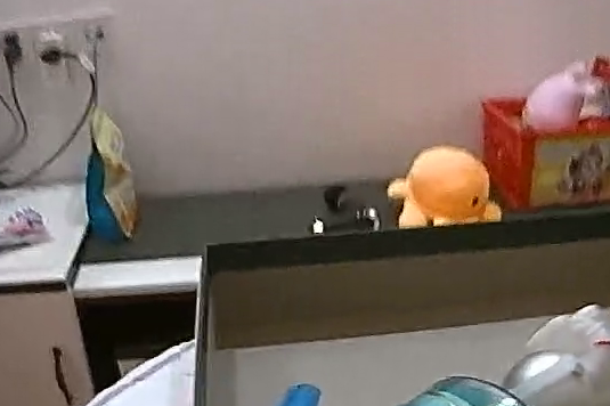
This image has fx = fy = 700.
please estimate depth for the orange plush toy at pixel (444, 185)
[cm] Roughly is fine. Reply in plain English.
The orange plush toy at pixel (444, 185) lies at roughly 113 centimeters from the camera.

